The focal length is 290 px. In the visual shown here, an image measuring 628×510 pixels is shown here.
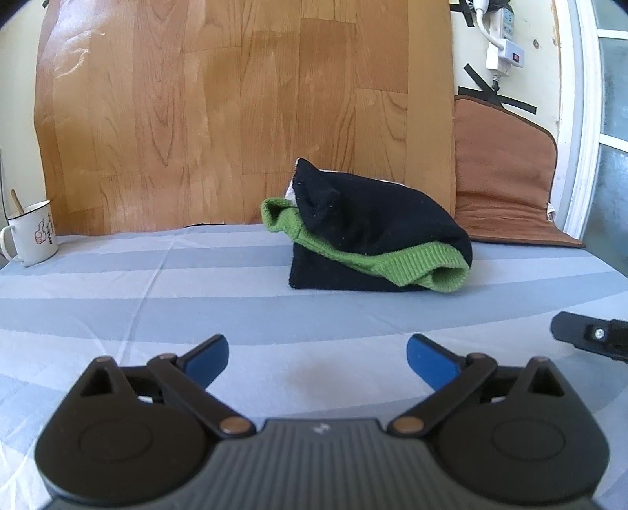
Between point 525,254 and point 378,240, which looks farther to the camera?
point 525,254

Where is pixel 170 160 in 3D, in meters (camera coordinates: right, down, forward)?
(-0.231, -0.167, 0.381)

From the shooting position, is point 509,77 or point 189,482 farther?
point 509,77

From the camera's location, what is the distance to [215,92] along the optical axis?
347mm

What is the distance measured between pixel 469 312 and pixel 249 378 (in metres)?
0.19

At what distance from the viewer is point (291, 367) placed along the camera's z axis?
17.9 cm

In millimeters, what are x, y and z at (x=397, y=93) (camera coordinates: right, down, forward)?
(117, -276, 385)

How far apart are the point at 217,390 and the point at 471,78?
0.58m

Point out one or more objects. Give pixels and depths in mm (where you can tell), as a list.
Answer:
- blue-striped sheet [196,298]: 239 mm
- wood-pattern board [235,118]: 373 mm
- green ribbed hem [433,259]: 232 mm
- white enamel mug [33,231]
- brown mat [506,181]: 469 mm

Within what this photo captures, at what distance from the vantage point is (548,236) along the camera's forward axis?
0.42m

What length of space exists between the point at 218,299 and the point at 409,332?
0.522 feet

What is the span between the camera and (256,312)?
228mm

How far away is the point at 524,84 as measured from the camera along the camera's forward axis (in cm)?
39.5

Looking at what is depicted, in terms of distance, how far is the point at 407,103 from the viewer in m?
0.39

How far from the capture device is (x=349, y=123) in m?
0.40

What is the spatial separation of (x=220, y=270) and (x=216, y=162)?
20.5cm

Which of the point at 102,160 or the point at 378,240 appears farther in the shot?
the point at 102,160

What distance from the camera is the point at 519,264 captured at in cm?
32.1
